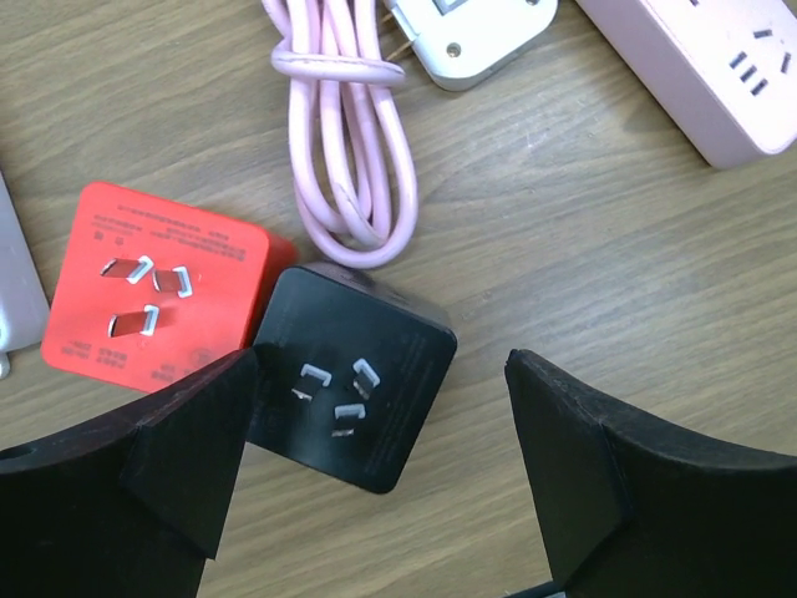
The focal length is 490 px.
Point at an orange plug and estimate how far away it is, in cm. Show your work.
Pixel: (155, 299)
Opposite edges: (61, 270), (256, 323)
Size in the image = sqrt((256 - 61)^2 + (323 - 270)^2) = 202 px
Physical size ≈ 5.9 cm
Depth = focal length * physical size / size in the image = 490 * 5.9 / 202 = 14.3 cm
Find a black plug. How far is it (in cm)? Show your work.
Pixel: (353, 394)
Opposite edges: (256, 338), (429, 410)
Size in the image = sqrt((429 - 256)^2 + (410 - 338)^2) = 187 px
Physical size ≈ 5.6 cm
Depth = focal length * physical size / size in the image = 490 * 5.6 / 187 = 14.7 cm
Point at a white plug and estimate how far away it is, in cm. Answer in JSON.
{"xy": [480, 39], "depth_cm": 18.4}
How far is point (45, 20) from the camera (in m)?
0.194
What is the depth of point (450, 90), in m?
0.199
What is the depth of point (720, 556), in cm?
5.8
